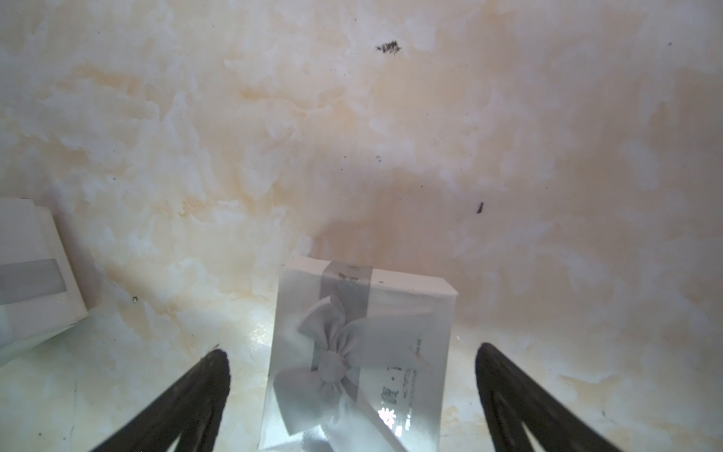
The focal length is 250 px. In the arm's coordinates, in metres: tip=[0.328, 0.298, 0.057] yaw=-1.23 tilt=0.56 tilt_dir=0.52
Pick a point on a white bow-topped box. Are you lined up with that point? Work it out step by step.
White bow-topped box: pixel (360, 351)
Going straight down, the gripper lands at: (354, 358)
Gap right in the picture ≈ 0.002 m
Gap up in the picture ≈ 0.002 m
Picture right, in the arm's axes = (cos(yaw), sin(yaw)) = (cos(-1.23), sin(-1.23)) = (0.334, -0.942)
Picture up, in the arm's axes = (-sin(yaw), cos(yaw)) = (0.942, 0.334)
Move = gap right × picture right + gap up × picture up = 0.002 × (0.334, -0.942) + 0.002 × (0.942, 0.334) = (0.003, -0.001) m
Target = tip + move = (0.328, 0.298) + (0.003, -0.001) = (0.331, 0.297) m
Distance to move = √(0.003² + (-0.001)²) = 0.003 m
Lined up (within 0.02 m)? 0.003 < 0.02, so yes
